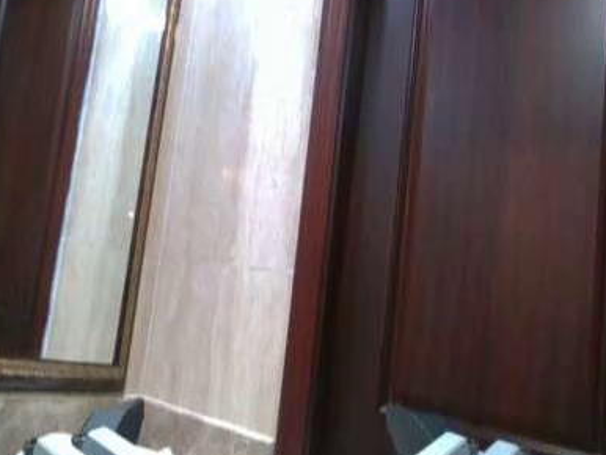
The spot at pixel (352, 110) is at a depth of 1.28 meters.
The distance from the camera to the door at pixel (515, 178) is 1.18 meters.
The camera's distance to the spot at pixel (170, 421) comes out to 1.19 meters.
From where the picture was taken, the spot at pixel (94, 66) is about 1.49 meters away.
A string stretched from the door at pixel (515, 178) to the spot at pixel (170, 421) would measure 0.89 meters.
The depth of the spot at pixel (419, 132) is 1.26 meters.
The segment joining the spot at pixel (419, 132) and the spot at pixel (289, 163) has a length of 0.31 meters.
